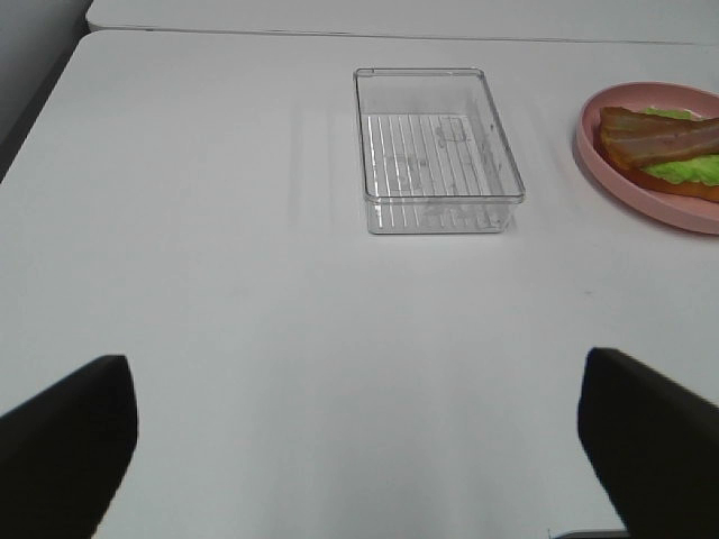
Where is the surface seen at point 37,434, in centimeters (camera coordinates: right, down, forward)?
(-4.9, 2.9, 8.6)

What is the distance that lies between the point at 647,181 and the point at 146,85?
51.6 cm

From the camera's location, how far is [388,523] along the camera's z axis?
0.33 meters

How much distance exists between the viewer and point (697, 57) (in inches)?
26.90

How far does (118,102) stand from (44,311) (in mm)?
261

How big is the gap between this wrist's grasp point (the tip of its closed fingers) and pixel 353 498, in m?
0.25

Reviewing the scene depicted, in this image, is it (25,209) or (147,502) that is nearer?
(147,502)

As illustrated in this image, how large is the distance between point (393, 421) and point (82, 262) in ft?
0.91

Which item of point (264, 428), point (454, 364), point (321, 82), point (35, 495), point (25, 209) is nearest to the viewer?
point (35, 495)

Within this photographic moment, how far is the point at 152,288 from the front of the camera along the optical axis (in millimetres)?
434

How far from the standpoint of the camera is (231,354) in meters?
0.40

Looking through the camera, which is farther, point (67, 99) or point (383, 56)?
point (383, 56)

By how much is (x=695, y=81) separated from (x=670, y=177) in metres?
0.22

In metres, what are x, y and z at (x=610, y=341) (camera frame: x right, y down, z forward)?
(0.189, 0.072, 0.417)

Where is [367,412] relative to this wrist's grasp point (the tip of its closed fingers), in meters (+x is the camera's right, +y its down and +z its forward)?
(0.007, 0.081, 0.253)

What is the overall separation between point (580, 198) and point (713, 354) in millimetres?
172

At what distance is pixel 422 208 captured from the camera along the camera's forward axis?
18.35 inches

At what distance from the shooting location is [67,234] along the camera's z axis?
466 millimetres

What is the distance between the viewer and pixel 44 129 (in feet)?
1.81

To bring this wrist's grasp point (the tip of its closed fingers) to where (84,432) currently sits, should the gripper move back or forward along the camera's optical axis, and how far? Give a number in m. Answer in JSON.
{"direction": "back", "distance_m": 0.022}

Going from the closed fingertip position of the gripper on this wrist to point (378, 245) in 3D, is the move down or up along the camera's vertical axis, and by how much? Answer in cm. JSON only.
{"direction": "up", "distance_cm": 3.1}

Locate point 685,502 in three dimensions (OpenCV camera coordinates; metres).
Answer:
(0.052, 0.041, 0.088)

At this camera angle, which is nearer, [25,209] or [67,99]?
[25,209]

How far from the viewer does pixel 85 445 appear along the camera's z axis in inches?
3.93

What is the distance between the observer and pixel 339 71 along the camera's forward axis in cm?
63.8

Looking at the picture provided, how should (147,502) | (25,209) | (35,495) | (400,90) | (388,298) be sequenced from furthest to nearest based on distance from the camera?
(400,90) → (25,209) → (388,298) → (147,502) → (35,495)

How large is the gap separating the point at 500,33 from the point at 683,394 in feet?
2.25
